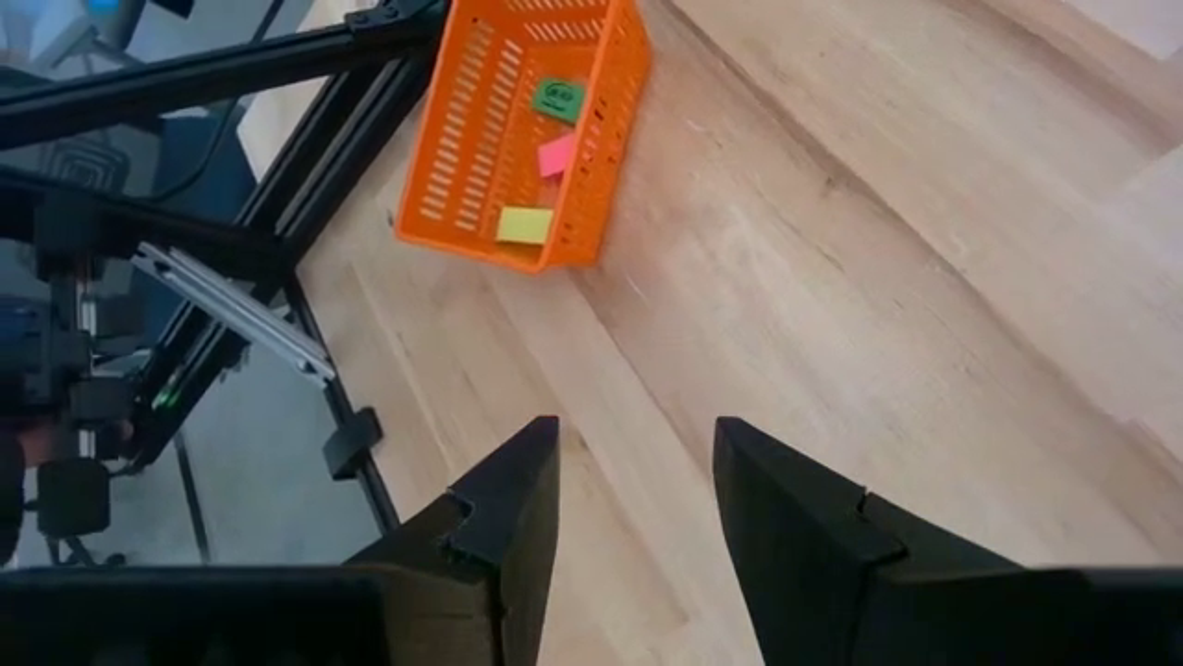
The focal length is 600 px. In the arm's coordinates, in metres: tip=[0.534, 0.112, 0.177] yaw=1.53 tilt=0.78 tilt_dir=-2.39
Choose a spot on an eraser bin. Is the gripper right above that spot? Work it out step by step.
Eraser bin: at (527, 128)
Going straight down, the gripper lands at: (854, 434)
Offset right in the picture ≈ -0.173 m
Offset up in the picture ≈ 0.183 m
Picture right, in the arm's axes = (cos(yaw), sin(yaw)) = (cos(1.53), sin(1.53)) = (0.041, 0.999)
Picture up, in the arm's axes = (-sin(yaw), cos(yaw)) = (-0.999, 0.041)
Move = offset right × picture right + offset up × picture up = -0.173 × (0.041, 0.999) + 0.183 × (-0.999, 0.041) = (-0.190, -0.165) m
Target = tip + move = (0.534, 0.112) + (-0.190, -0.165) = (0.344, -0.053) m
Length of the move = √((-0.190)² + (-0.165)²) = 0.252 m
Lined up (within 0.02 m)? 0.252 ≥ 0.02, so no
